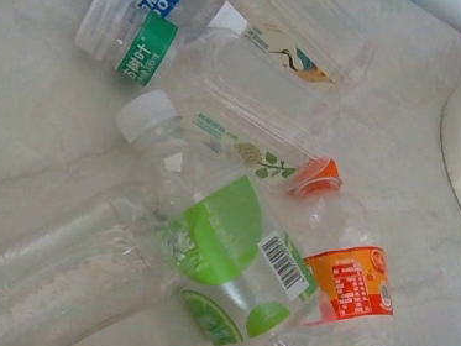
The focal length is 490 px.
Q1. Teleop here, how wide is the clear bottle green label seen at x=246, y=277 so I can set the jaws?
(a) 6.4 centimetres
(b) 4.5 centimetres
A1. a

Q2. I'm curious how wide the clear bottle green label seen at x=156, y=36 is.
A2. 1.8 centimetres

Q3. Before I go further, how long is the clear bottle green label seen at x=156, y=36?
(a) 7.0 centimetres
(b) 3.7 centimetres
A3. b

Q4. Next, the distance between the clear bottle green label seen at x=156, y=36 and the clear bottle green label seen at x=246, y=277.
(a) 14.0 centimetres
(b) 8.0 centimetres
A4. a

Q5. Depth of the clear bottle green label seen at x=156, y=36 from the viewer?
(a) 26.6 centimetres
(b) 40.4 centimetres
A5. a

